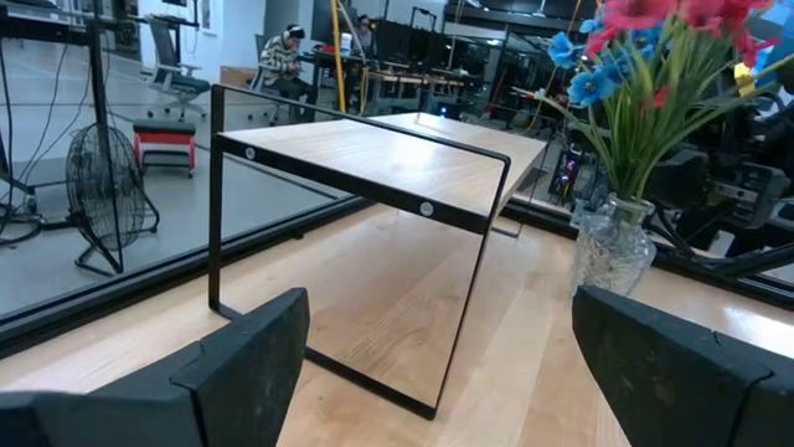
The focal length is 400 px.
end effector to the vase axial:
27.6 centimeters
required lateral move for the vase:
Right
